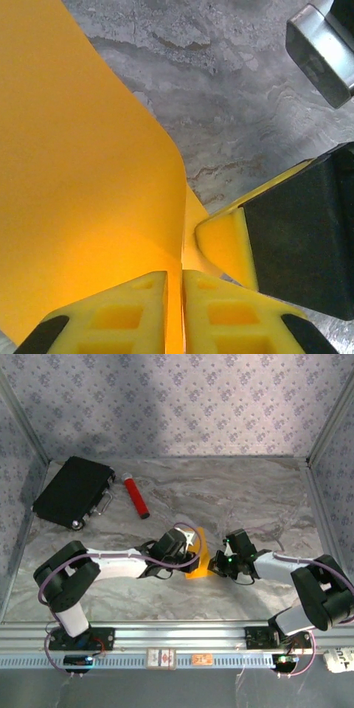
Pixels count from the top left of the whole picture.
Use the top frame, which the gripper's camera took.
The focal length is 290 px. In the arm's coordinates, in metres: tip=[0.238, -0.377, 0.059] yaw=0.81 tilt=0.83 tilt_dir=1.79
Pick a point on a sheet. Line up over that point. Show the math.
Sheet: pixel (40, 170)
Going straight down, the gripper lands at: (124, 273)
Error right in the image ≈ -0.039 m
Error up in the image ≈ 0.042 m
Image right, in the arm's axes = (cos(yaw), sin(yaw)) = (cos(0.81), sin(0.81)) = (0.689, 0.724)
Image up, in the arm's axes = (-sin(yaw), cos(yaw)) = (-0.724, 0.689)
Move = error right × image right + error up × image up = -0.039 × (0.689, 0.724) + 0.042 × (-0.724, 0.689) = (-0.057, 0.001) m
Target = tip + move = (0.238, -0.377) + (-0.057, 0.001) = (0.181, -0.376) m
Length of the move = √((-0.057)² + 0.001²) = 0.057 m
Lined up before the move (within 0.02 m)? 0.057 ≥ 0.02, so no
